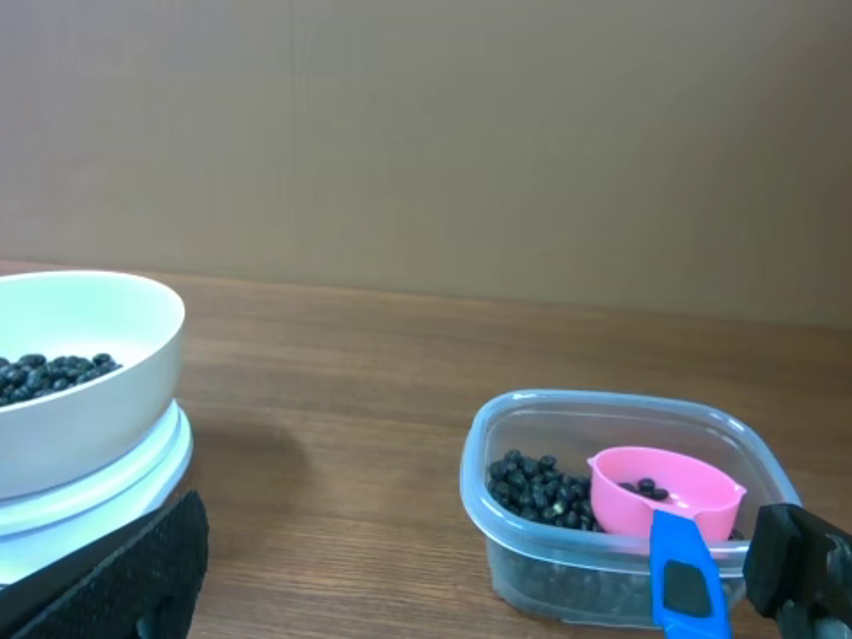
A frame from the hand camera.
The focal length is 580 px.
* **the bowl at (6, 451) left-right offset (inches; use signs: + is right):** -8.4
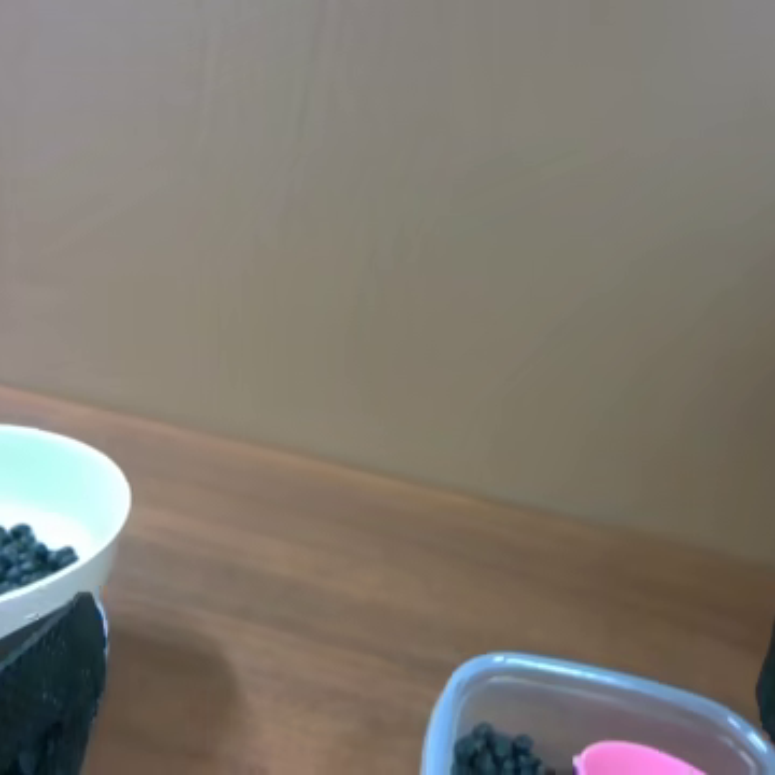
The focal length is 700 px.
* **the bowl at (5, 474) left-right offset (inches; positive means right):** -9.9
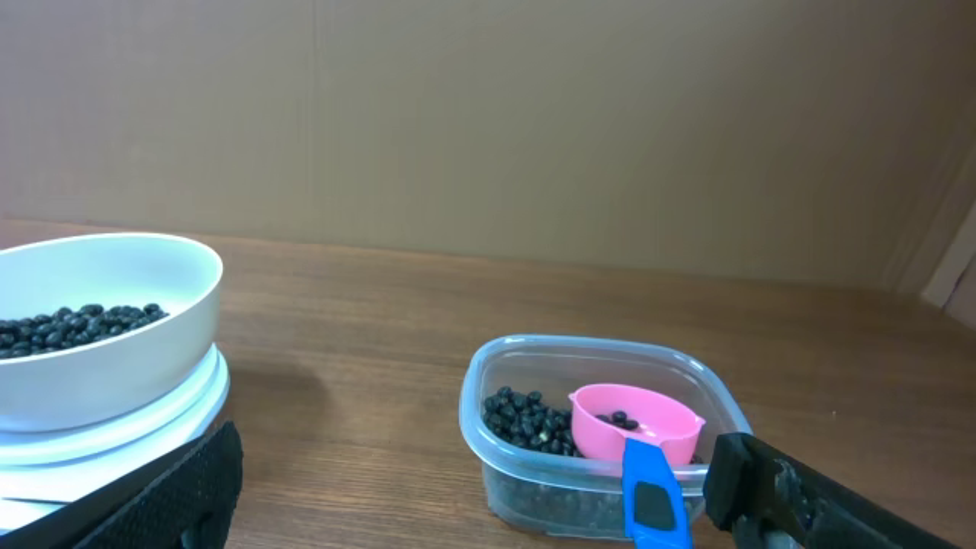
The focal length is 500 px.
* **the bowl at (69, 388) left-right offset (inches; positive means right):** -8.4
